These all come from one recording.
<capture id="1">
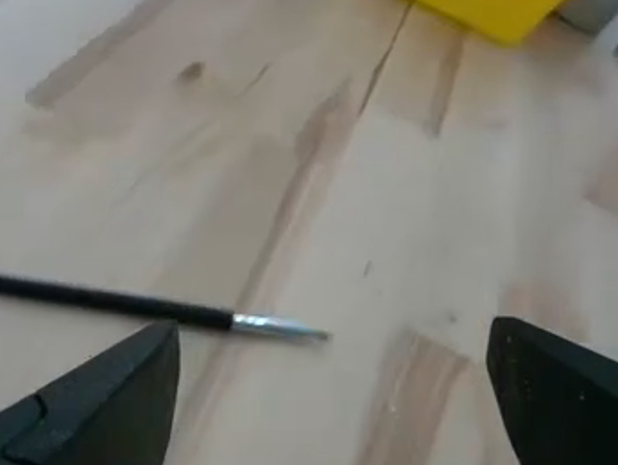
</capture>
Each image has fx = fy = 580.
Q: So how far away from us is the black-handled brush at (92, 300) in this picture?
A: 18.3 cm
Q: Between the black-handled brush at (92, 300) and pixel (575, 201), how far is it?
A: 25.5 cm
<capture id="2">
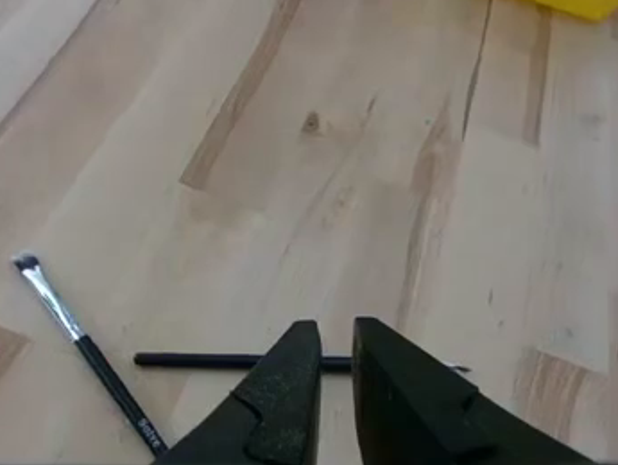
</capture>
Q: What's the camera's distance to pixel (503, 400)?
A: 24.6 cm
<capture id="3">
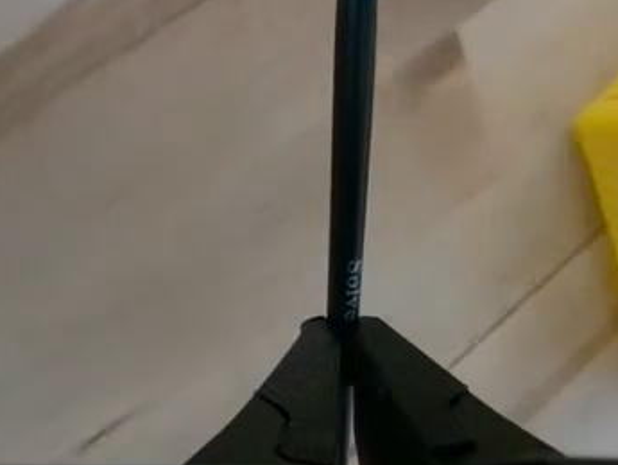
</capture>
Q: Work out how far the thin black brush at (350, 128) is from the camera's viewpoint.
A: 9.7 cm
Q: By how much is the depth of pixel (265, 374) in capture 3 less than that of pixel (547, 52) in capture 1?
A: 28.7 cm
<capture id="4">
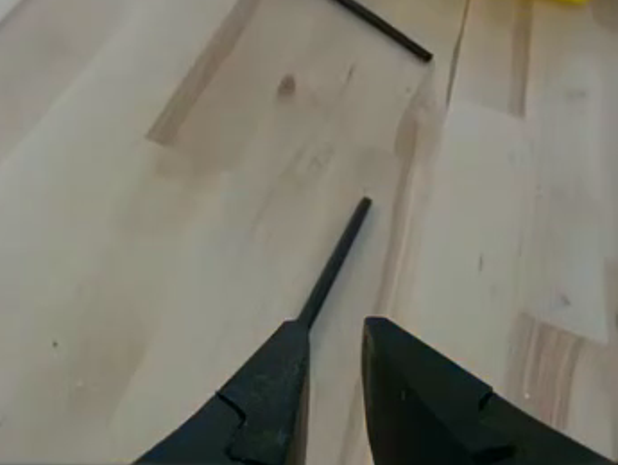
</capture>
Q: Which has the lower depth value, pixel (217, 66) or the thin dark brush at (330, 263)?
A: the thin dark brush at (330, 263)
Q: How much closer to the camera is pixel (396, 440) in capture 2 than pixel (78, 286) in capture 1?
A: 10.8 cm
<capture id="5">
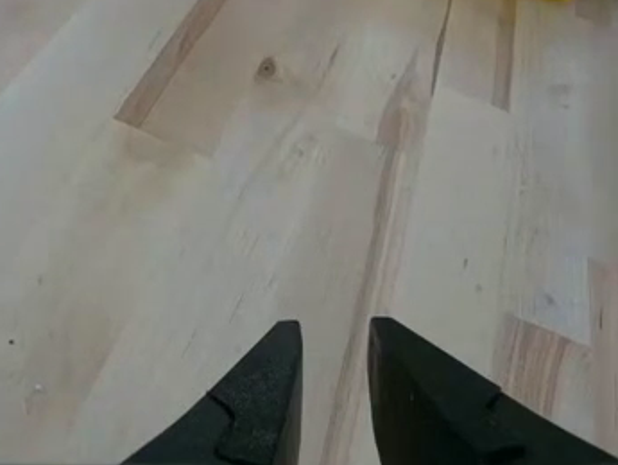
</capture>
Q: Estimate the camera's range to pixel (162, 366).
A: 18.5 cm
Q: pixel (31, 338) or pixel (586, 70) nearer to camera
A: pixel (31, 338)
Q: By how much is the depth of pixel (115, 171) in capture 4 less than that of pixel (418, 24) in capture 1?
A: 15.1 cm
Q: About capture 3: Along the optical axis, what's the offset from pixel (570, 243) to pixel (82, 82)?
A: -8.0 cm
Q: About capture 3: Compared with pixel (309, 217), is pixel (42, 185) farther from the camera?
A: no
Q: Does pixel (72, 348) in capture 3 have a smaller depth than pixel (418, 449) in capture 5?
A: no
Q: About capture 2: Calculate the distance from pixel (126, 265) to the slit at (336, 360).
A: 9.7 cm
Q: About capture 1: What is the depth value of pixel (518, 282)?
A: 26.1 cm
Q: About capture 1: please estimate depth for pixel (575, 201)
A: 31.8 cm
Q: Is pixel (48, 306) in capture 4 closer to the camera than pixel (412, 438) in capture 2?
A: no
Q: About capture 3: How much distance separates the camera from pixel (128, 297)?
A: 11.9 cm
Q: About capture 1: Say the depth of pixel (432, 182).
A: 28.6 cm
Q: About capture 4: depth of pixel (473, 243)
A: 26.0 cm
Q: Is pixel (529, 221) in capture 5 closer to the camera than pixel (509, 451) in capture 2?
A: no
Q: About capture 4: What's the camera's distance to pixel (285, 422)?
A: 6.6 cm
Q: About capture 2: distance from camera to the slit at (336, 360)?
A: 23.8 cm
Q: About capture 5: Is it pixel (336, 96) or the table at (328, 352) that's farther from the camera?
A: pixel (336, 96)
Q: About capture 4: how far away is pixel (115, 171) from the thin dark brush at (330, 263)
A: 9.6 cm
